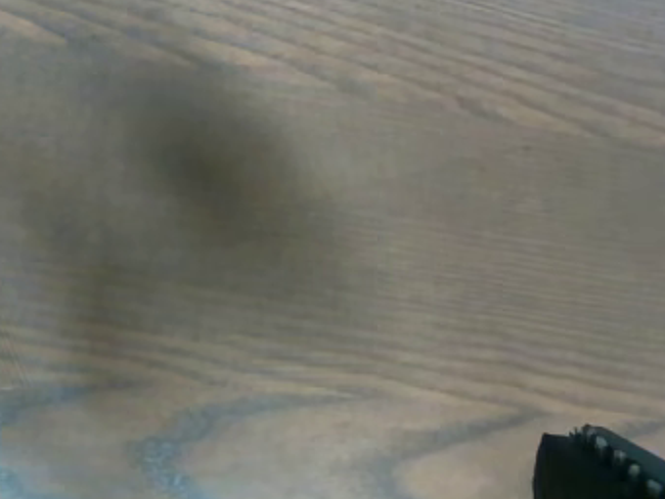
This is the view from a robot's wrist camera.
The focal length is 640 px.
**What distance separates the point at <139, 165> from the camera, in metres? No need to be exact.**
Depth: 0.33m.

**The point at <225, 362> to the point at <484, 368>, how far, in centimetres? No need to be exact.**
I'd say 14cm.

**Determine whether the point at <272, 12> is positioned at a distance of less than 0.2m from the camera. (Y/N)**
N

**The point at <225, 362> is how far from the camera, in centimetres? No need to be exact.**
Depth: 32cm.

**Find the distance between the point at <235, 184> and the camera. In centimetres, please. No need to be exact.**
Maybe 35cm.

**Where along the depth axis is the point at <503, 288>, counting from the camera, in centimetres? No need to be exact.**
Looks like 38cm.

